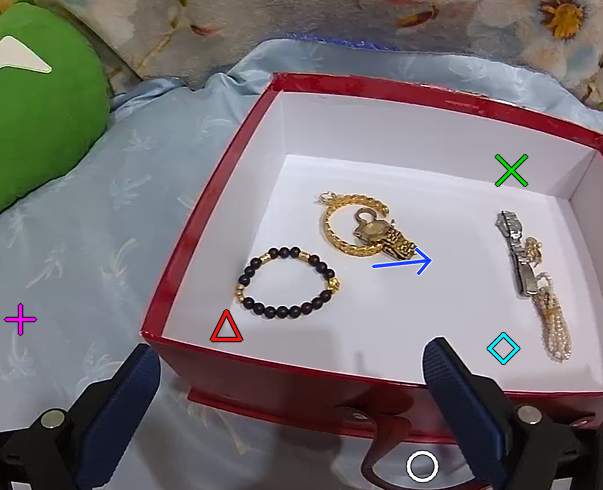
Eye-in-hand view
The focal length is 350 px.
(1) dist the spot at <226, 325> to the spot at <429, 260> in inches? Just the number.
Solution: 6.2
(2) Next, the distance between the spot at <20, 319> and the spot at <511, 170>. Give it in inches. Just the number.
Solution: 18.3
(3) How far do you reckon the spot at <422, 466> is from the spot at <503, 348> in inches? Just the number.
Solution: 3.9
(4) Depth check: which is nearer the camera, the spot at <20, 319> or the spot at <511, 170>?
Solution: spot at <20, 319>
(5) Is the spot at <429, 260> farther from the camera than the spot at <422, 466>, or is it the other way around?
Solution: spot at <429, 260>
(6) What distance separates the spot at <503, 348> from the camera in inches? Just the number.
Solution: 8.3
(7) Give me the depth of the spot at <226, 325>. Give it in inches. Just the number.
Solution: 9.0
